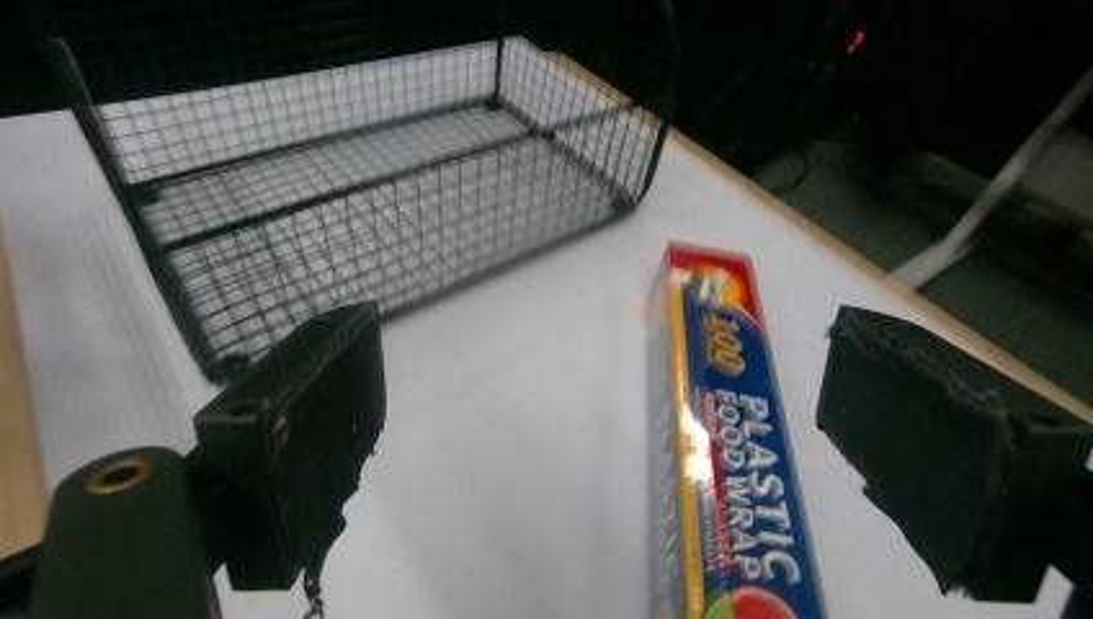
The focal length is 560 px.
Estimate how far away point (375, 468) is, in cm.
27.8
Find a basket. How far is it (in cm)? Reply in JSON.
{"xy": [354, 148], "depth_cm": 45.8}
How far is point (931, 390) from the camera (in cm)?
7.0
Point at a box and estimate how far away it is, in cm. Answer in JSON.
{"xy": [733, 568], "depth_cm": 21.5}
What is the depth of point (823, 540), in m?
0.283
